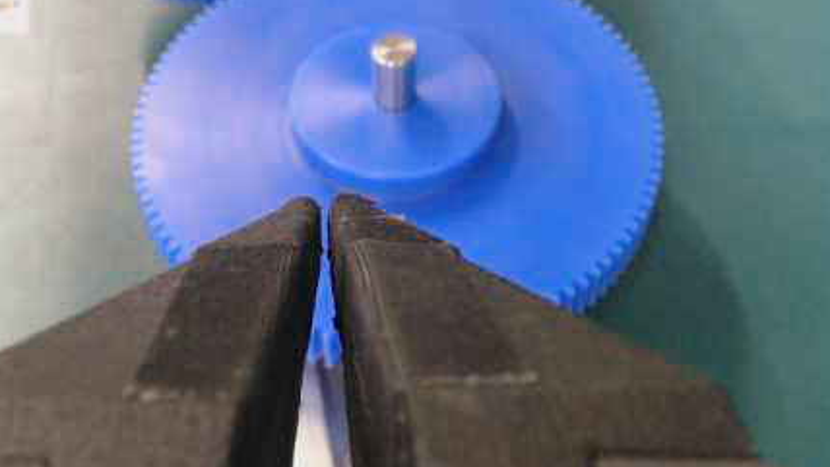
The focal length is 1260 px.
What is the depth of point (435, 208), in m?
0.337
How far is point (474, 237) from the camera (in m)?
0.331
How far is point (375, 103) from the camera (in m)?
0.349
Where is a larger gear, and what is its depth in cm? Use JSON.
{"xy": [549, 181], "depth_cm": 34.2}
